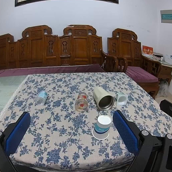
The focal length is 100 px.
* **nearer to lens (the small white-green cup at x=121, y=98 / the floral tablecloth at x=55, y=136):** the floral tablecloth
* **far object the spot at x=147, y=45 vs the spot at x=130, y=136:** the spot at x=147, y=45
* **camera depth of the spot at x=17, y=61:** 55in
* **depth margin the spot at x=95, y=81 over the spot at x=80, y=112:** 13in
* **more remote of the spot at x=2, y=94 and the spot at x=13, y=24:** the spot at x=13, y=24
